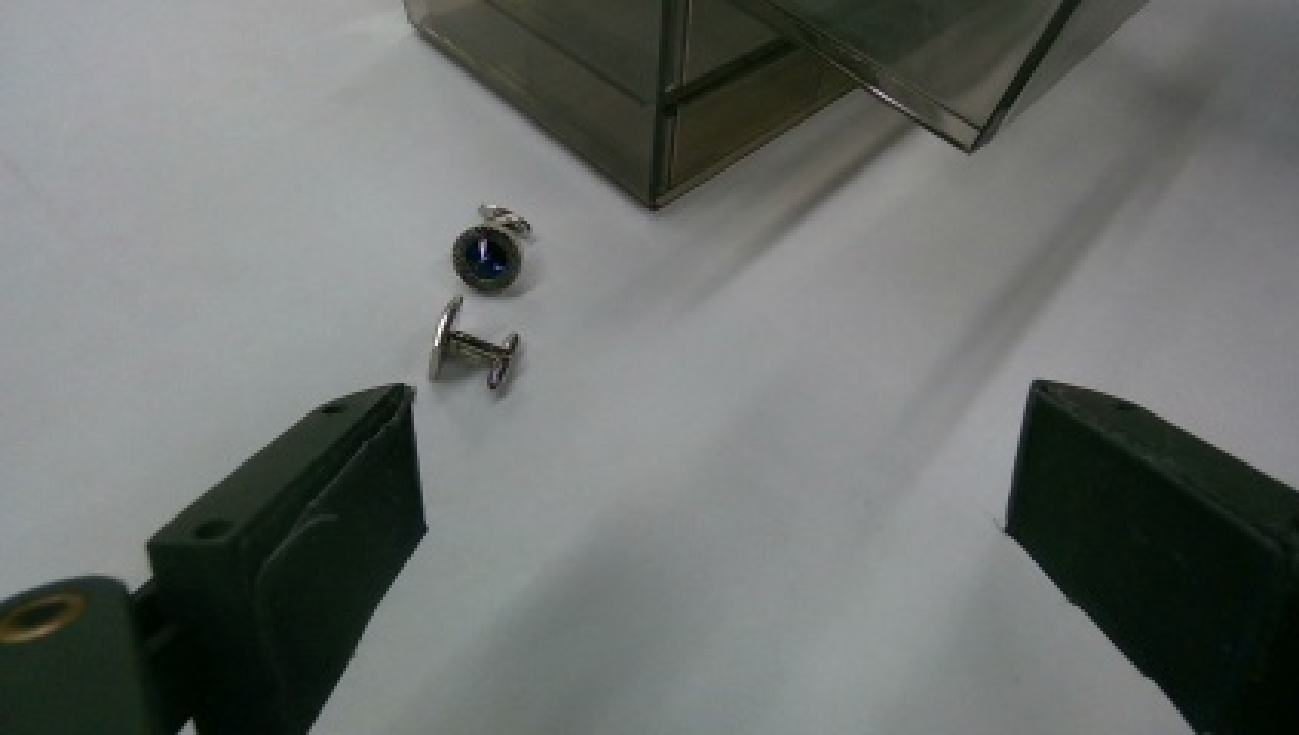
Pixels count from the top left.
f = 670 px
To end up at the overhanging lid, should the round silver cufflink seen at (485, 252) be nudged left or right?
right
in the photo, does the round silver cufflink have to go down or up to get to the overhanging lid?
up
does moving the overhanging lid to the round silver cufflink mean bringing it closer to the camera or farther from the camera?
farther
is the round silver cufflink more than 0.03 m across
no
